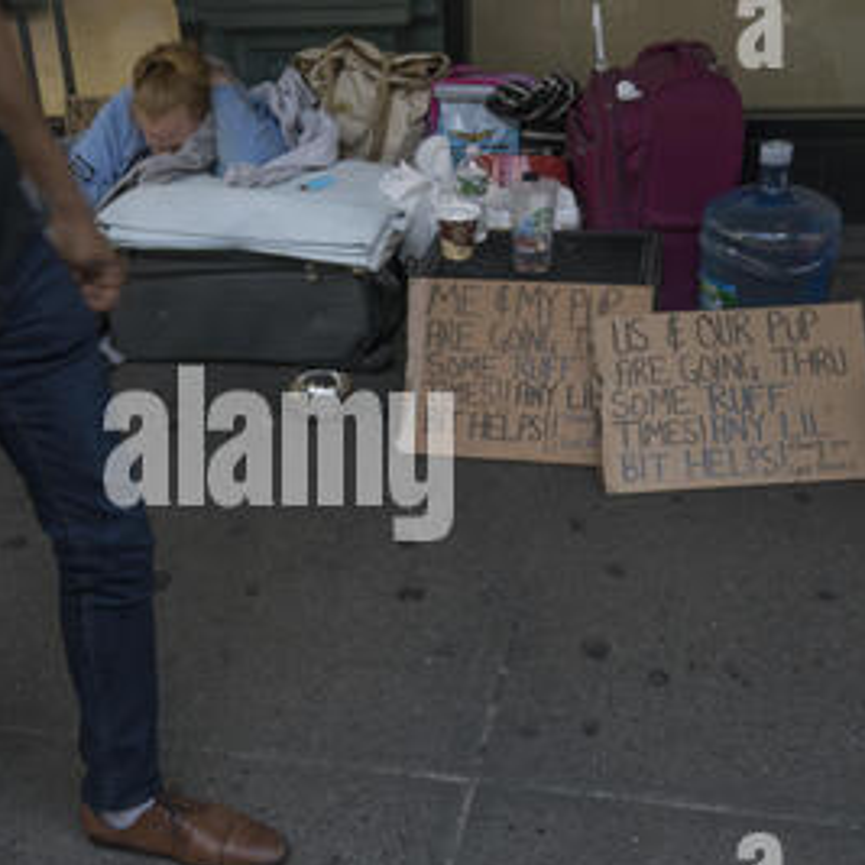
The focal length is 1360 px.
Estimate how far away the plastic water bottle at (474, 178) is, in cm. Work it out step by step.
Endpoints: (474, 143), (474, 201)
True size ~ 16.8 cm
Size in the image = 201 - 143 = 58 px
Depth = focal length * true size / size in the image = 1360 * 16.8 / 58 = 393.9 cm
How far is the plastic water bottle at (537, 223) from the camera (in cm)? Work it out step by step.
Endpoints: (535, 172), (529, 275)
True size ~ 27.5 cm
Size in the image = sqrt((535 - 529)**2 + (275 - 172)**2) = 103 px
Depth = focal length * true size / size in the image = 1360 * 27.5 / 103 = 363.1 cm
